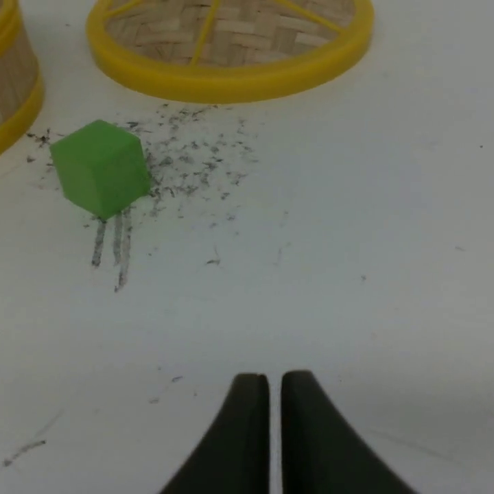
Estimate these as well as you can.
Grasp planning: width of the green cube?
0.051 m.

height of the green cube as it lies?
0.036 m.

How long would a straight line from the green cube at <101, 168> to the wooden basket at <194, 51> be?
0.151 m.

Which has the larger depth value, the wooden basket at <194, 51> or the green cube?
The wooden basket.

